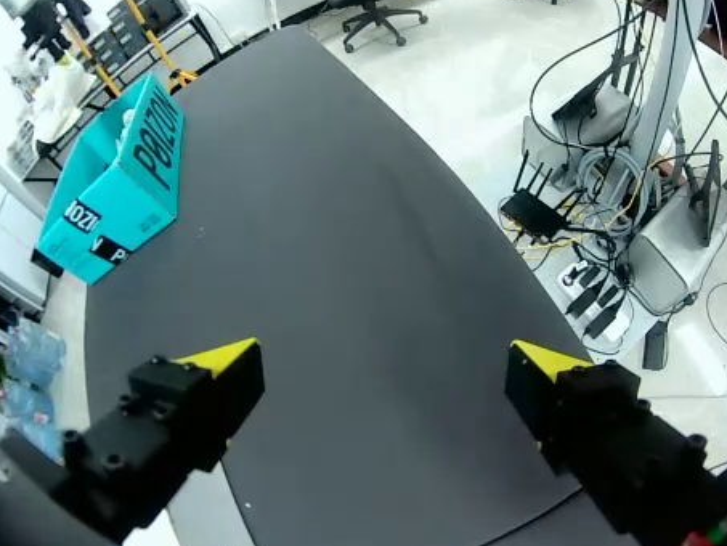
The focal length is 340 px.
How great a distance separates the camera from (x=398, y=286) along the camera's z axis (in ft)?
1.16

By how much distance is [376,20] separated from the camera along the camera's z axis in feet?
6.22

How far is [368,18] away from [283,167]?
84.49 inches

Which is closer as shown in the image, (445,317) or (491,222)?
(445,317)

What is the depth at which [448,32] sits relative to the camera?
1845 mm

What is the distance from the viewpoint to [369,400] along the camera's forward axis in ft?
1.03

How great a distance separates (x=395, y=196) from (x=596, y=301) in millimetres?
762

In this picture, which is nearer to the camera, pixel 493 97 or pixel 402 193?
pixel 402 193

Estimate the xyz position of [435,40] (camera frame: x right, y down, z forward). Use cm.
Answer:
(47.5, -153.3, 183.4)

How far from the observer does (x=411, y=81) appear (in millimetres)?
1697

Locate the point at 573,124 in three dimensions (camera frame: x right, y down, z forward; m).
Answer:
(0.664, -0.449, 0.840)

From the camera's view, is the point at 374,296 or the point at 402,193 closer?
the point at 374,296

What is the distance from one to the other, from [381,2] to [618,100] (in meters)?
2.59

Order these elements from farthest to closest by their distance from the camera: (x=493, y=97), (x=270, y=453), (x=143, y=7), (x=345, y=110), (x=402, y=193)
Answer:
(x=143, y=7), (x=493, y=97), (x=345, y=110), (x=402, y=193), (x=270, y=453)

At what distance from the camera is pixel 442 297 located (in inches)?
13.18

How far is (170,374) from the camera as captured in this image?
0.07 m

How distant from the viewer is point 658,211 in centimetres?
71.7

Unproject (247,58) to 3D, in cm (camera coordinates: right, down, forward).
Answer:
(-33.5, -58.4, 76.7)

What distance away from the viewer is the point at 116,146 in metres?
0.69

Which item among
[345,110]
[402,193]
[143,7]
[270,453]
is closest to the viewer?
[270,453]

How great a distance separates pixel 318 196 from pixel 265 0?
125.59 inches

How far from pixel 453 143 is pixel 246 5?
2.58 metres

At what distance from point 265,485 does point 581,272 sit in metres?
0.95
